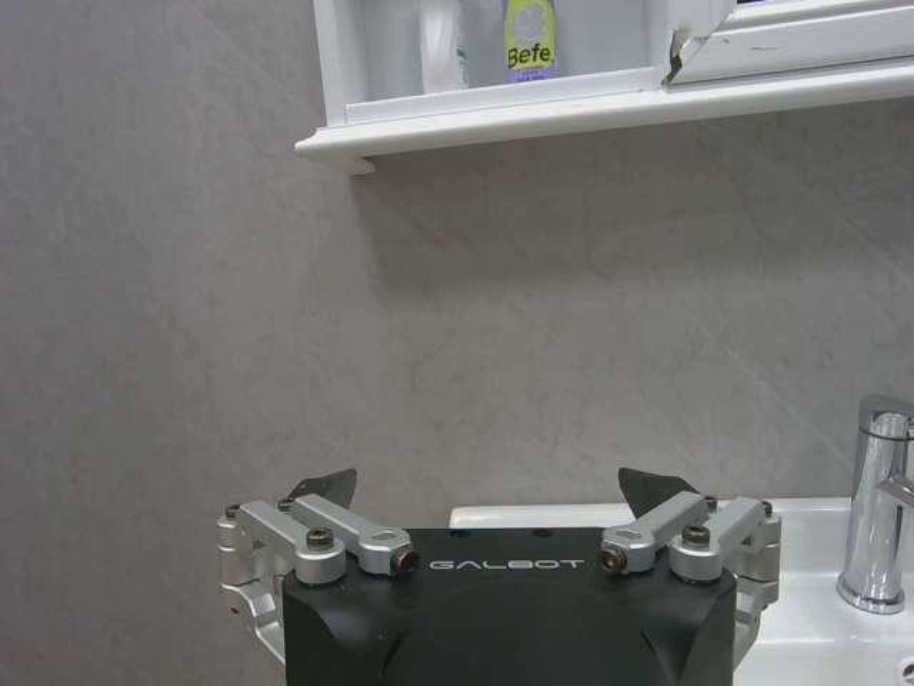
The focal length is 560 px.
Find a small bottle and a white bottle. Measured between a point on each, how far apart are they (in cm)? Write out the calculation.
Small bottle: at (531, 56), depth ≈ 46.7 cm
White bottle: at (443, 46), depth ≈ 47.3 cm
Difference across the image ≈ 7.5 cm
Depth difference = 47.3 − 46.7 = 0.6 cm
Total distance = √(difference across the image² + depth difference²) = √(7.5² + 0.6²) = 7.5 cm
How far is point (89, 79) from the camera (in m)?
0.598
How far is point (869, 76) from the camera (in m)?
0.394
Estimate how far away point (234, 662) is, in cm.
70.4
